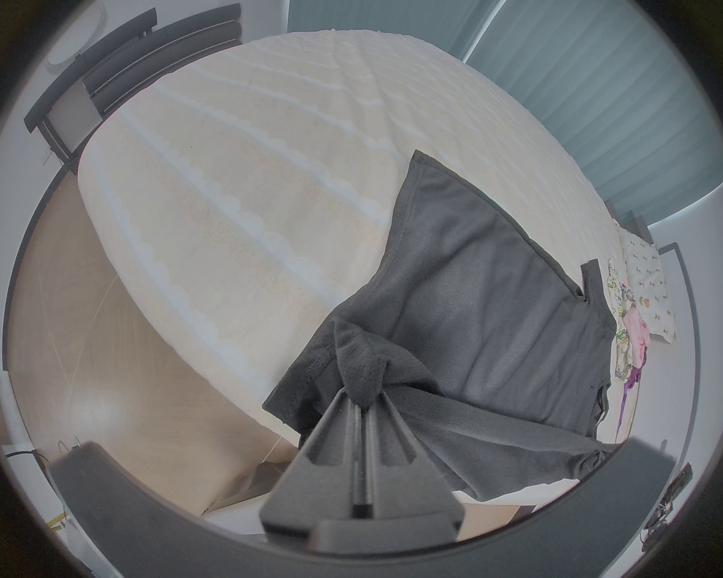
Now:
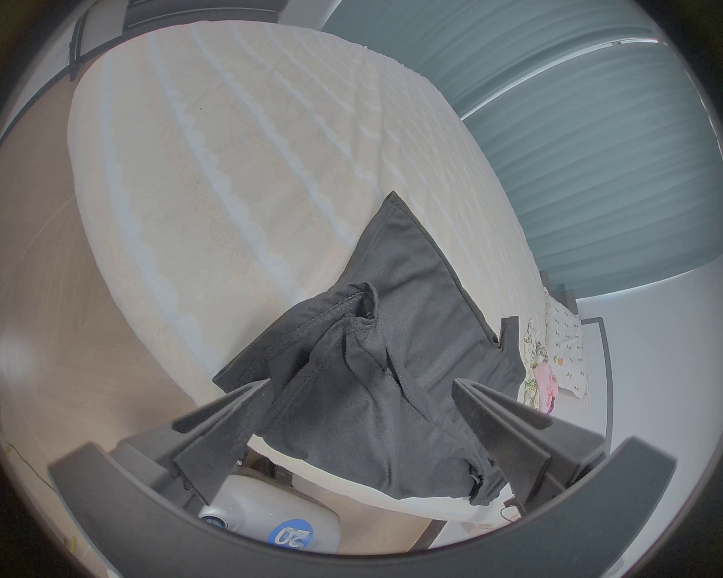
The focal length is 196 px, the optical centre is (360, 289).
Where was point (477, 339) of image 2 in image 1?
[561, 296]
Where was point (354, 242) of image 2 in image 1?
[388, 218]
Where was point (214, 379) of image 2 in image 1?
[263, 405]
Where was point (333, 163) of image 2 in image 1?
[339, 144]
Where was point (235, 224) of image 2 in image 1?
[253, 240]
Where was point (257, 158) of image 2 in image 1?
[258, 168]
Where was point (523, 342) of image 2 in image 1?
[607, 288]
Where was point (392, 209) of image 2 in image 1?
[422, 170]
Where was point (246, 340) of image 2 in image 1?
[292, 356]
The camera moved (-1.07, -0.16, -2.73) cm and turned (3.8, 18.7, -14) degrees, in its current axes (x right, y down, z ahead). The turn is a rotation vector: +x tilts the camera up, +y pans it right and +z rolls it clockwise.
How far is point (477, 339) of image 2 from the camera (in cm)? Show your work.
Match in image 1: (561, 296)
Lens distortion: too large to triangulate
Depth: about 29.8 cm
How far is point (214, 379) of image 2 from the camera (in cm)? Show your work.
Match in image 1: (263, 405)
Lens distortion: too large to triangulate
Depth: about 10.2 cm
